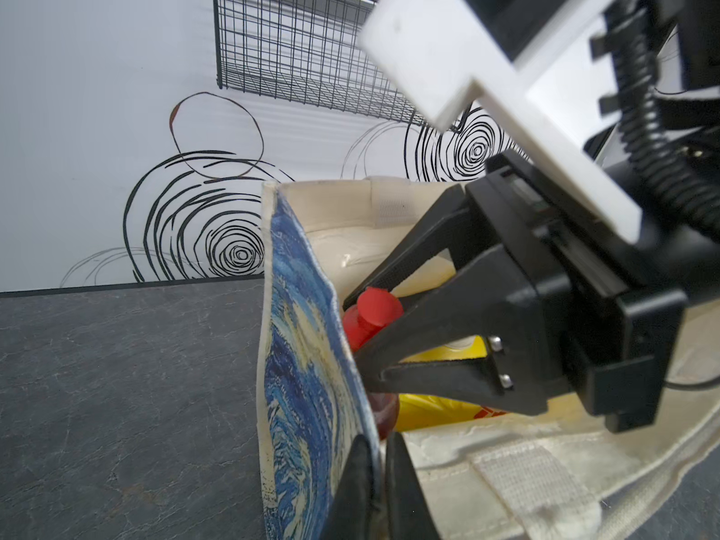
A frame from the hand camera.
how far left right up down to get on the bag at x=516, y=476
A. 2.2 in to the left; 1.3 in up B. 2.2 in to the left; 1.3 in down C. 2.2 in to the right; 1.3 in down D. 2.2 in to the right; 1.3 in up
C
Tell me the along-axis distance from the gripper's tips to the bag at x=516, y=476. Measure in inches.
0.4 in
